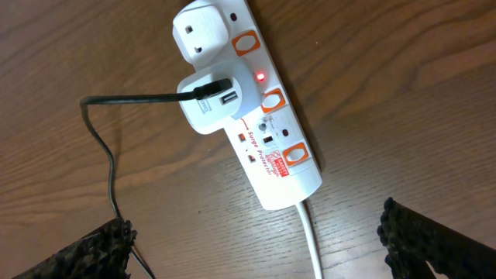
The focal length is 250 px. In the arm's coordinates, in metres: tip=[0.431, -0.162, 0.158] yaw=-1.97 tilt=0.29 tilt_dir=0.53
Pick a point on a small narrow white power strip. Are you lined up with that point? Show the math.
Small narrow white power strip: pixel (215, 33)
Where the gripper would land: (283, 137)
Gap right in the picture ≈ -0.061 m
Gap up in the picture ≈ 0.090 m
Picture right, in the arm's axes = (cos(yaw), sin(yaw)) = (cos(-1.97), sin(-1.97)) = (-0.389, -0.921)
Picture up, in the arm's axes = (-sin(yaw), cos(yaw)) = (0.921, -0.389)
Move = gap right · picture right + gap up · picture up = -0.061 · (-0.389, -0.921) + 0.090 · (0.921, -0.389) = (0.107, 0.021) m
New position = tip + move = (0.431, -0.162) + (0.107, 0.021) = (0.538, -0.141) m
Length of the move = √(0.107² + 0.021²) = 0.109 m
Lined up (within 0.02 m)? 0.109 ≥ 0.02, so no
